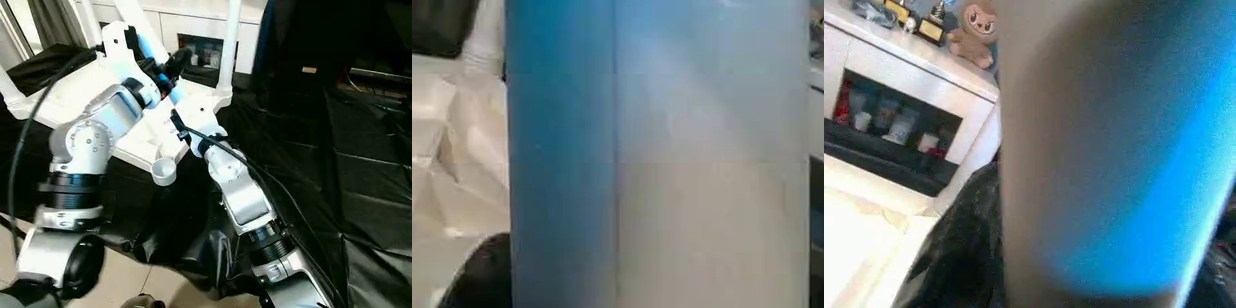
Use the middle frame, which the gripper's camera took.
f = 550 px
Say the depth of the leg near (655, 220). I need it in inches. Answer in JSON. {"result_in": 2.6}
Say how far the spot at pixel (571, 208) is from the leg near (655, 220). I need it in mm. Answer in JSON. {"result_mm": 11}
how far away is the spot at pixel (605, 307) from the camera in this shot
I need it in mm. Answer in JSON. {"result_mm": 67}
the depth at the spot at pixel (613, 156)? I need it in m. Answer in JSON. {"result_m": 0.068}
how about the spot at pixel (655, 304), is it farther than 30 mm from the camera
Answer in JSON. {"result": true}
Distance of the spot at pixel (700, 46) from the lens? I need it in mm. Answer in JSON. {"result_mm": 68}
